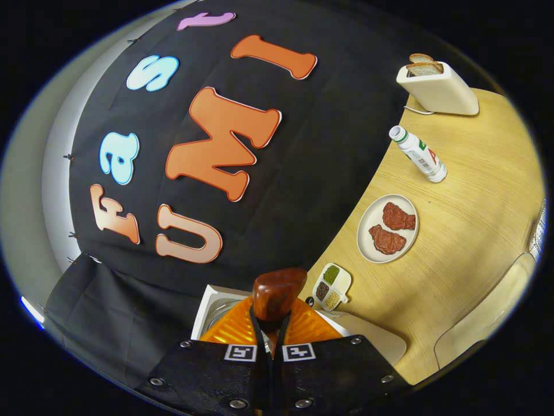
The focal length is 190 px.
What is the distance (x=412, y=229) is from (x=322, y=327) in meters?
0.41

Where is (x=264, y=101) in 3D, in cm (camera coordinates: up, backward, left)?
(37.3, -48.8, 3.5)

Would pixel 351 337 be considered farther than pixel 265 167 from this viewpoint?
No

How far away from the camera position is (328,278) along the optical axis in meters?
0.60

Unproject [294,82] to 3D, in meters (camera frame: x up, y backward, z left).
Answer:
(0.454, -0.462, -0.061)

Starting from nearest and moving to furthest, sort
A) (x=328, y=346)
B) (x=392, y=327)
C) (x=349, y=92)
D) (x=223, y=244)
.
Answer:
(x=328, y=346) → (x=392, y=327) → (x=349, y=92) → (x=223, y=244)

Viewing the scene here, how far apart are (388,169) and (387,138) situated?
0.534ft

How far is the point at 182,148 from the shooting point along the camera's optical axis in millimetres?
522

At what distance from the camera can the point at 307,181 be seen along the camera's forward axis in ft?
2.07

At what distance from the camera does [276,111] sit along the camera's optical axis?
507 mm

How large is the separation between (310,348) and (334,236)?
0.74 meters

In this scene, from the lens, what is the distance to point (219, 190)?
0.61 m

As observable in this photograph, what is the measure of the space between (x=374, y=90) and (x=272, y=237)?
2.532ft

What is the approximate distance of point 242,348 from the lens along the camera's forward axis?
6.0 centimetres

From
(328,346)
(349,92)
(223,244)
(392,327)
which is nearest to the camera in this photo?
(328,346)

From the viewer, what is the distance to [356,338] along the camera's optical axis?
0.203 feet

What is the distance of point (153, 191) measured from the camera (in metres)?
0.57

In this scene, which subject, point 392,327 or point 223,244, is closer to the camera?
point 392,327

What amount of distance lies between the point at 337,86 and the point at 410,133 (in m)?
0.36

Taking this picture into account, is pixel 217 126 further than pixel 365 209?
No

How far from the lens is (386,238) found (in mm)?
432

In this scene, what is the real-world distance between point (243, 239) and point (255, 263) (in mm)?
157

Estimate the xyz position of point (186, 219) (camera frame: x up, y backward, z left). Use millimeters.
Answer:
(-50, -643, 343)
